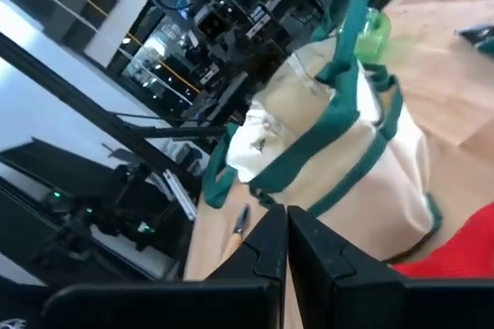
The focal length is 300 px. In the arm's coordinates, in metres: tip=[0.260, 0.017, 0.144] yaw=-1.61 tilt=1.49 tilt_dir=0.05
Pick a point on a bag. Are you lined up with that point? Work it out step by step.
Bag: at (324, 151)
Where the gripper would land, going straight down: below the picture
Error right in the picture ≈ 0.010 m
Error up in the picture ≈ 0.087 m
Picture right, in the arm's axes = (cos(yaw), sin(yaw)) = (cos(-1.61), sin(-1.61)) = (-0.039, -0.999)
Picture up, in the arm's axes = (-sin(yaw), cos(yaw)) = (0.999, -0.039)
Move = error right × picture right + error up × picture up = 0.010 × (-0.039, -0.999) + 0.087 × (0.999, -0.039) = (0.087, -0.013) m
Target = tip + move = (0.260, 0.017) + (0.087, -0.013) = (0.347, 0.004) m
Distance to move = √(0.087² + (-0.013)²) = 0.088 m
Lined up (within 0.02 m)? 0.088 ≥ 0.02, so no
